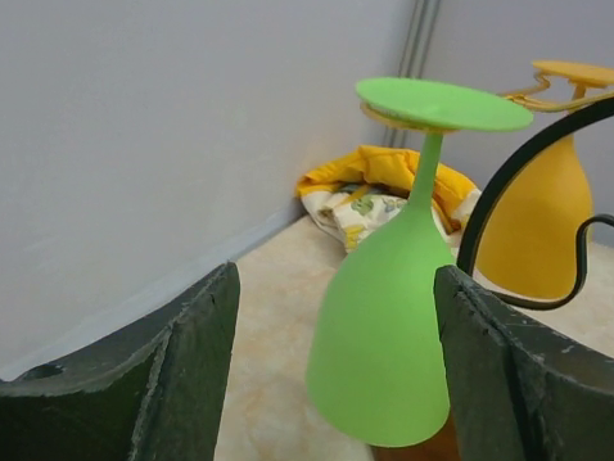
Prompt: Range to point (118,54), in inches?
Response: 14 in

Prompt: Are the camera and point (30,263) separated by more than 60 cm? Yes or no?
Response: no

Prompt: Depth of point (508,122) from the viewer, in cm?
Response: 19 cm

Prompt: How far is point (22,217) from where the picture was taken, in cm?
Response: 34 cm

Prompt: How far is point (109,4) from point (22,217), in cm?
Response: 15 cm

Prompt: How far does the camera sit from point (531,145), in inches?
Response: 11 in

